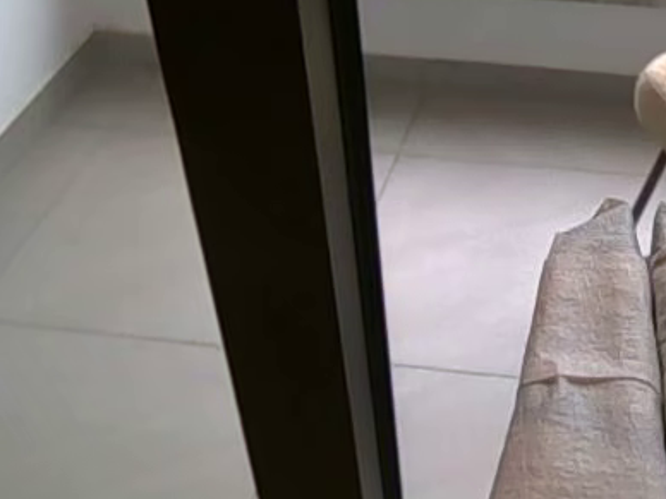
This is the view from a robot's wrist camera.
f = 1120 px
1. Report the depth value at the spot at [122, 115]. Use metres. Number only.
2.187
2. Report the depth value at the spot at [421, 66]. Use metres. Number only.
2.188
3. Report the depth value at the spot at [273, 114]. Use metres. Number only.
0.618
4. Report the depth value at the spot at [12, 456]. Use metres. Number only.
1.606
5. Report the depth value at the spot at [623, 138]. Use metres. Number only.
1.983
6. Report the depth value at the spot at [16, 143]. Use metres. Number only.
2.146
